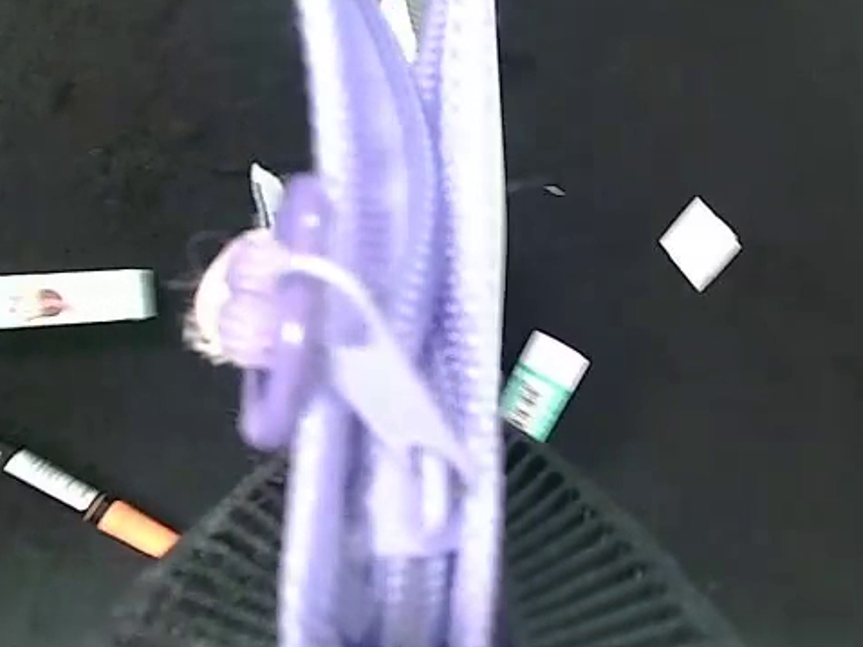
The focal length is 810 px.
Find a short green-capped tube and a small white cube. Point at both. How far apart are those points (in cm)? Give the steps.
Short green-capped tube: pixel (540, 384), depth ≈ 28.9 cm
Small white cube: pixel (697, 243), depth ≈ 31.1 cm
Difference in the image plane ≈ 8.1 cm
Depth difference = 31.1 − 28.9 = 2.2 cm
Distance = √(difference in the image plane² + depth difference²) = √(8.1² + 2.2²) = 8.4 cm
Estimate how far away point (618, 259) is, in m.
0.307
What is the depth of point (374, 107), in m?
0.096
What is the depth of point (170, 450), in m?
0.285
